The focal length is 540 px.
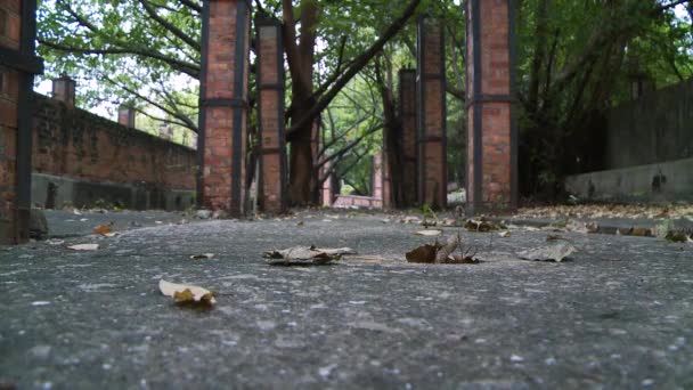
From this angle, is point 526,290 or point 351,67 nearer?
point 526,290

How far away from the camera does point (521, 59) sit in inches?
399

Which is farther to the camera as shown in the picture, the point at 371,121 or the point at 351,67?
the point at 371,121

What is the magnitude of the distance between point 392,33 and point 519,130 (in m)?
3.44

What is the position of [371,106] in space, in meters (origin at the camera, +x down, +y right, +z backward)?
(-3.86, 1.07, -23.48)

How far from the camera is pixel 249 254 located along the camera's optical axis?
241 cm

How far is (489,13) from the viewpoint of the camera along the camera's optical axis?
702 centimetres

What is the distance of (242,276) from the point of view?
1660 millimetres

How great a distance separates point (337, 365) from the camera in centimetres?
84

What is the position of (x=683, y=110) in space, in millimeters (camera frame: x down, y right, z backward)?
(-1428, 5666, -9031)

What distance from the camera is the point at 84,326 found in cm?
100

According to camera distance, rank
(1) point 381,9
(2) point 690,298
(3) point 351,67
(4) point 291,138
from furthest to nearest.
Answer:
1. (4) point 291,138
2. (3) point 351,67
3. (1) point 381,9
4. (2) point 690,298

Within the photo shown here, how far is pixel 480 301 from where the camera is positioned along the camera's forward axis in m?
1.32

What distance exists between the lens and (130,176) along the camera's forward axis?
53.8ft

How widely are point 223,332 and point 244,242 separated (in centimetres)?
217

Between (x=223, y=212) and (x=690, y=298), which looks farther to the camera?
(x=223, y=212)

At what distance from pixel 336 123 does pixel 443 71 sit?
19.5 meters

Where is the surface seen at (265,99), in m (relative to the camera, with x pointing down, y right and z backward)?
(-1.88, -1.61, -10.63)

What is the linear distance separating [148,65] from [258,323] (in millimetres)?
15892

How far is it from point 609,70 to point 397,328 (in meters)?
11.7

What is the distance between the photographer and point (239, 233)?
3934mm

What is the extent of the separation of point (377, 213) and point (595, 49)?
5.13 meters

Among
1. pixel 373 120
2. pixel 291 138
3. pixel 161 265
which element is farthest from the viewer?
pixel 373 120
